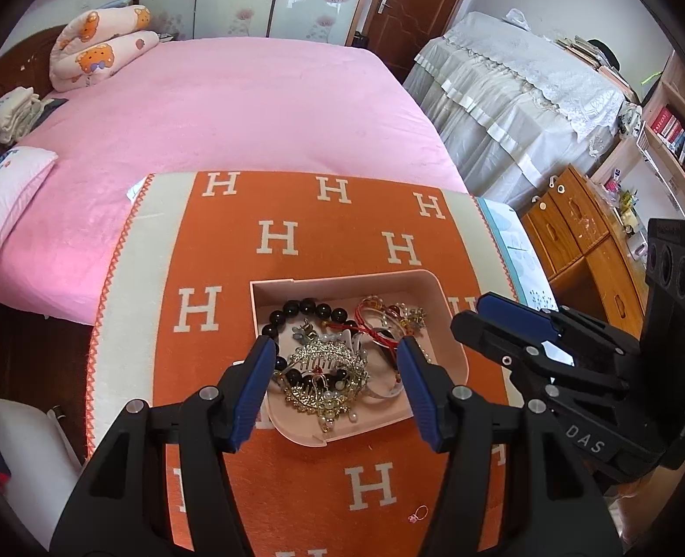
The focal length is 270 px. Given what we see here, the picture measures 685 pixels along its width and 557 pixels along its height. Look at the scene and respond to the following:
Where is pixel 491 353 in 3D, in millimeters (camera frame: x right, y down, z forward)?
(75, 38, 117)

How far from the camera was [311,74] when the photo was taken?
868mm

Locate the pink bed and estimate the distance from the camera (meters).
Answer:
(240, 107), 0.633 meters

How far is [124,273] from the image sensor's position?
22.0cm

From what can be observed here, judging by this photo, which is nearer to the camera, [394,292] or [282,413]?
[282,413]

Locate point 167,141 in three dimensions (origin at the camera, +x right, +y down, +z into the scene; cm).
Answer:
(-43.7, -33.8, 50.2)

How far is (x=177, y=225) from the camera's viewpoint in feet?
0.868

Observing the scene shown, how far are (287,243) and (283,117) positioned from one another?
21.70 inches

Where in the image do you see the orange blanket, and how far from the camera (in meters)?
(300, 237), 0.299 meters

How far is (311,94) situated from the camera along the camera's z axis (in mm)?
759

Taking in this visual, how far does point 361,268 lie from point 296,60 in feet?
4.006

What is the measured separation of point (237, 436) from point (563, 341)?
0.183 meters

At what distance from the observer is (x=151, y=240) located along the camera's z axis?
247 mm

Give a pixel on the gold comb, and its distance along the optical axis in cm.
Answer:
(326, 377), 21.7 cm

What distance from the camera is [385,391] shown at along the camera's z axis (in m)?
0.236

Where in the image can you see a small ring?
(419, 514)

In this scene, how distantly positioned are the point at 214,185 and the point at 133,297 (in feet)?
0.573

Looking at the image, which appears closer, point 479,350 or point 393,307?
point 479,350

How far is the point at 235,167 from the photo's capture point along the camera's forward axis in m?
0.505

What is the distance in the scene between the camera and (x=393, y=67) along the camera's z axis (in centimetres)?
241.9

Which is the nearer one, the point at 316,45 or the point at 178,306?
the point at 178,306
